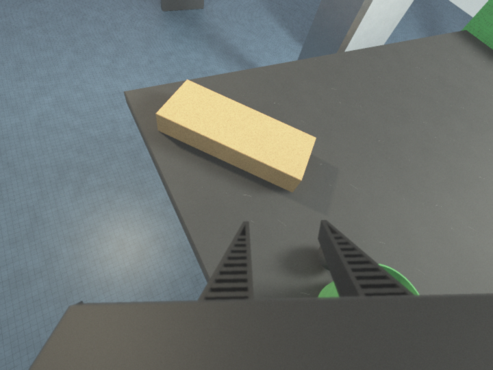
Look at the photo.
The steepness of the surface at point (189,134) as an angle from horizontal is 90 degrees.
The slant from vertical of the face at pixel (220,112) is 90 degrees.
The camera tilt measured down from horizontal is 58 degrees.
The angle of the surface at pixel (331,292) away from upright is 4 degrees.
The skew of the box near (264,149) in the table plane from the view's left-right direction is 22 degrees.
